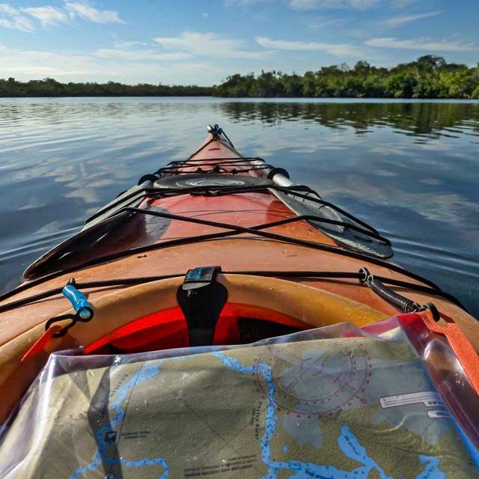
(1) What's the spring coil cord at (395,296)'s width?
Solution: Approx. 1.4 cm.
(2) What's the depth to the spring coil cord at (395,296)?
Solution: Approx. 59.6 cm.
